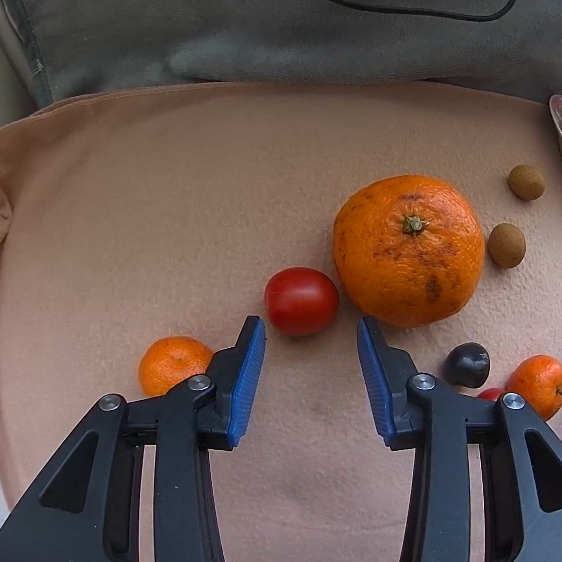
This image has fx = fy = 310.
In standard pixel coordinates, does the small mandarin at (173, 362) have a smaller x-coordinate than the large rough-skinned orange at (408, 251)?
yes
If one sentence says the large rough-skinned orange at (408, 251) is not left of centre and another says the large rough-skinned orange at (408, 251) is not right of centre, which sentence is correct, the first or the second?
the first
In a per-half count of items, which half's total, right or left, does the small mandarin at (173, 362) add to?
left
